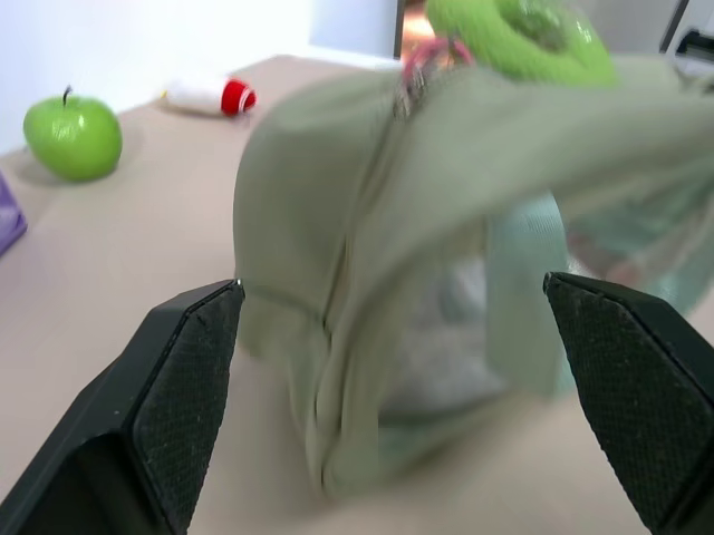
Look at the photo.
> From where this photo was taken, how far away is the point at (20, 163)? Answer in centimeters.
42.8 cm
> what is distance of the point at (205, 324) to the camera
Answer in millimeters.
82 mm
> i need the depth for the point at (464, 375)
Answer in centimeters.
17.7 cm
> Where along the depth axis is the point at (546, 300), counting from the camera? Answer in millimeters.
116 mm
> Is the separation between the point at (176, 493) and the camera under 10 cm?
yep
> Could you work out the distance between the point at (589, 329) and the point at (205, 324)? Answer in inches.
2.9 in
